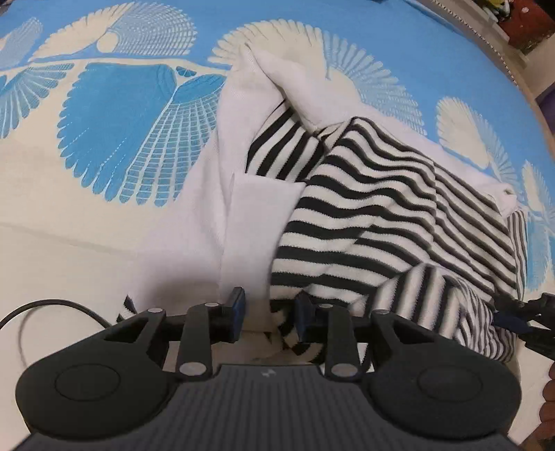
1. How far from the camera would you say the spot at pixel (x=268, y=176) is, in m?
Estimated at 0.178m.
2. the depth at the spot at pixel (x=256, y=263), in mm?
It's about 154mm away.
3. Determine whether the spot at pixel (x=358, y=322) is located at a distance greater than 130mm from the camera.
No.
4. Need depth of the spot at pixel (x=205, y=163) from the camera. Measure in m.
About 0.170m.
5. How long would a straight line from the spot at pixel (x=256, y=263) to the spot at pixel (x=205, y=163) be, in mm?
Somewhere around 78mm.
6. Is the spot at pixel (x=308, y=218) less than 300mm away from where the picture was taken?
Yes.
